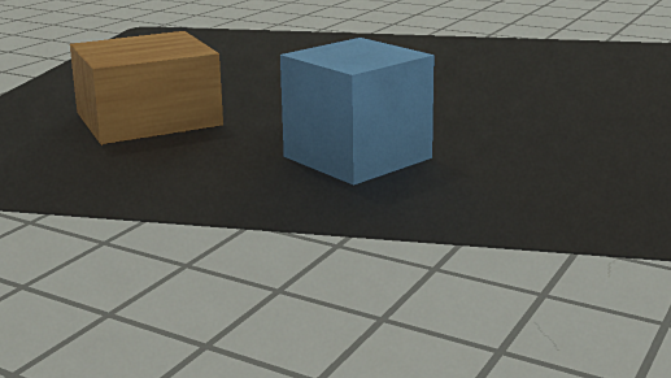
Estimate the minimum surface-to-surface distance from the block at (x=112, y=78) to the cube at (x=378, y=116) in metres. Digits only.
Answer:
0.055
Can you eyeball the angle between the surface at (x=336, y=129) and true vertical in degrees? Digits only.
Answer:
0
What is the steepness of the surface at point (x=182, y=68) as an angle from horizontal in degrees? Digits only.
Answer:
90
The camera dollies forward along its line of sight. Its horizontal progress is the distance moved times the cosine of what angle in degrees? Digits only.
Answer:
22
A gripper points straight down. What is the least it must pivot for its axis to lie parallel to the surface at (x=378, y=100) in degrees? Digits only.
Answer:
0
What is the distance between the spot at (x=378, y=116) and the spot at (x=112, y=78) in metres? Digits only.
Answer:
0.129
